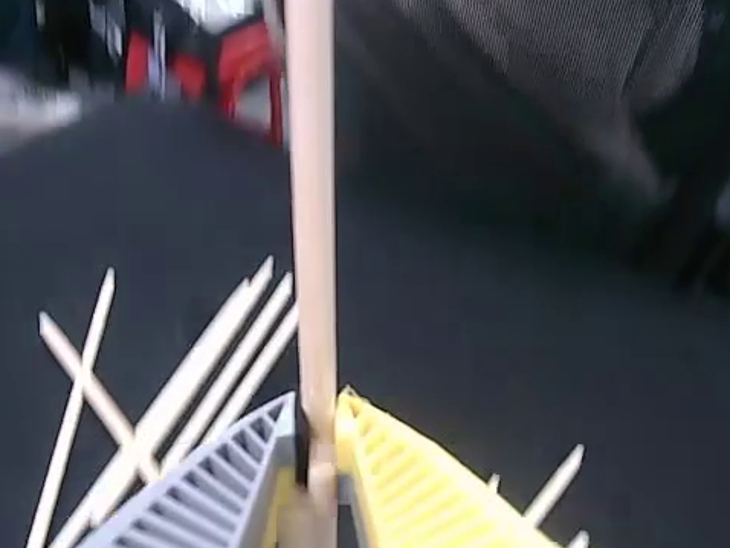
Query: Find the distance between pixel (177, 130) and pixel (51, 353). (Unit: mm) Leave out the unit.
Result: 257
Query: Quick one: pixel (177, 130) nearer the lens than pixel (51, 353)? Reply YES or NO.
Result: NO
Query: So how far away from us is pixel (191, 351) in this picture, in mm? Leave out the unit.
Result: 387
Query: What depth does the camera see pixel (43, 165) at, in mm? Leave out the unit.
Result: 510
